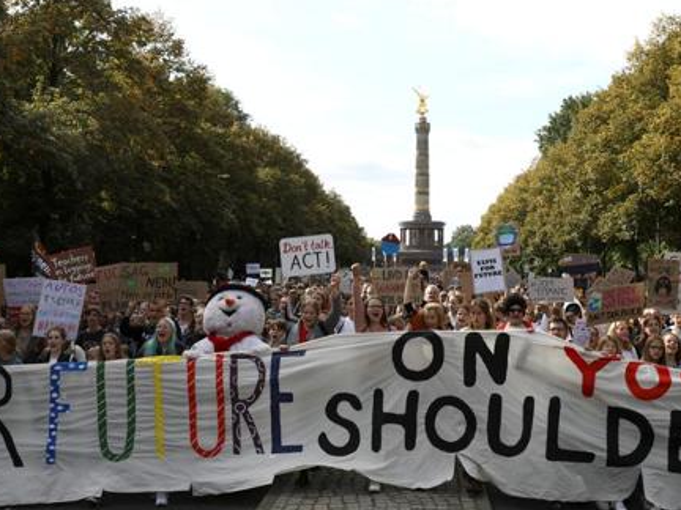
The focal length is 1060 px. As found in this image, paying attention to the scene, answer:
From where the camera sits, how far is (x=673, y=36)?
1649 inches

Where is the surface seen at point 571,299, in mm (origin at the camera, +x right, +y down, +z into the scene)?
(3576, 696, 16376)

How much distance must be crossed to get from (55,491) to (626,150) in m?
36.9

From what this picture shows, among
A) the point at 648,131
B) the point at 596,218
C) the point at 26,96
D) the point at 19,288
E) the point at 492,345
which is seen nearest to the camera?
the point at 492,345

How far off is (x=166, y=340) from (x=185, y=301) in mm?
2631

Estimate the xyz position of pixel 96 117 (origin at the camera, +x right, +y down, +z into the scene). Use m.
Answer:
(-6.75, -3.83, 29.79)

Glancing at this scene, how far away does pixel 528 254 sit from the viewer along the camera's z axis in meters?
72.1

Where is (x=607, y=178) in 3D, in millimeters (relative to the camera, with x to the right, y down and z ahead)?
(11602, -3320, 45905)

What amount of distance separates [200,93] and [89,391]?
3209 centimetres

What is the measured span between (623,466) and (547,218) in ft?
187

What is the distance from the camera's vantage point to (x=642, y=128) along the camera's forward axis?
42.1 meters

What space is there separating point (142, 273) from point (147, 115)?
16081 millimetres

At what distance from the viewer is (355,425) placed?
819 centimetres

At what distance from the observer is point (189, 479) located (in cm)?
808

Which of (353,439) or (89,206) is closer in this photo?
(353,439)

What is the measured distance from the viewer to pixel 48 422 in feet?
27.0

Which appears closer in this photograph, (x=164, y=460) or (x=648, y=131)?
(x=164, y=460)

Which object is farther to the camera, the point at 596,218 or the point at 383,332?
the point at 596,218

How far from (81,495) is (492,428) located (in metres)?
3.13

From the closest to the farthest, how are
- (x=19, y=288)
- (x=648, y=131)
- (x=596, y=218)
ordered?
(x=19, y=288)
(x=648, y=131)
(x=596, y=218)

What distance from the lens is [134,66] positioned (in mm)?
34204

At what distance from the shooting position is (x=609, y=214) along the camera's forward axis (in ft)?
146

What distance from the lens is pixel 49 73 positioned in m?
32.4
